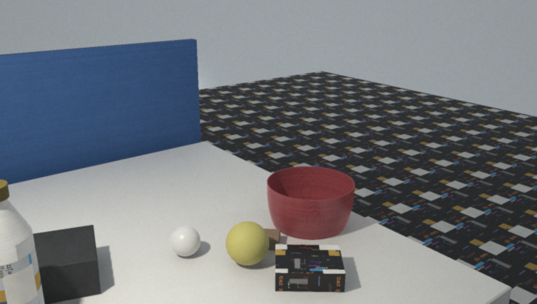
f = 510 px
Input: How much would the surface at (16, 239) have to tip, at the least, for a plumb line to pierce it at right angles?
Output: 65°.
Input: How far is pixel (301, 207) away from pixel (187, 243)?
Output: 163 mm.
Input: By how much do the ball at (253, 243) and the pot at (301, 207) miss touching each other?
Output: 54 mm.
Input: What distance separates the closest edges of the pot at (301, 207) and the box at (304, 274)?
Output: 53 mm.
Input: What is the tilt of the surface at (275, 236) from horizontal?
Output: 1°.
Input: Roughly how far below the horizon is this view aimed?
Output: 19°.
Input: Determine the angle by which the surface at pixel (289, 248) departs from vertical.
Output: 90°.
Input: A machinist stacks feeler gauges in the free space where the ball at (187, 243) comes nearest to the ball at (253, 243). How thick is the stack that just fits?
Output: 38 mm.
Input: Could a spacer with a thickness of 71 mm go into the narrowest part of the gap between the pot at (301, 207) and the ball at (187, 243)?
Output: Yes.
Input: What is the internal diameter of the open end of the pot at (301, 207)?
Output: 129 mm.
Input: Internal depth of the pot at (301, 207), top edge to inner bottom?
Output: 60 mm.
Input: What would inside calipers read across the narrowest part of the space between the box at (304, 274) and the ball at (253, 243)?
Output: 9 mm.
